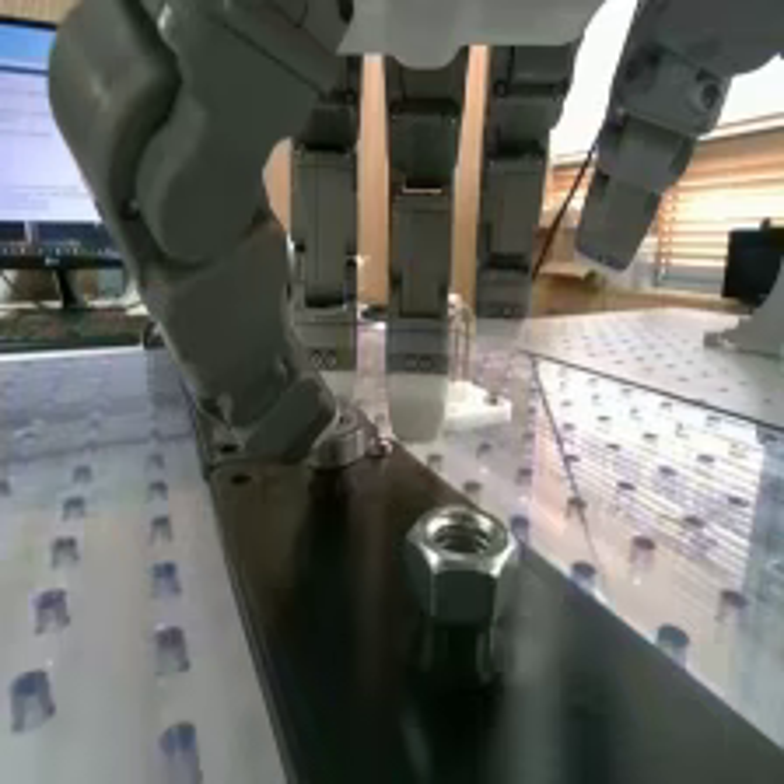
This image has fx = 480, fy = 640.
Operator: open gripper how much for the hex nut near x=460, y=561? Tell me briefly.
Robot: I'd estimate 1.9 cm.
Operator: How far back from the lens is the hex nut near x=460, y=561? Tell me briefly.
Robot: Depth: 8.1 cm.
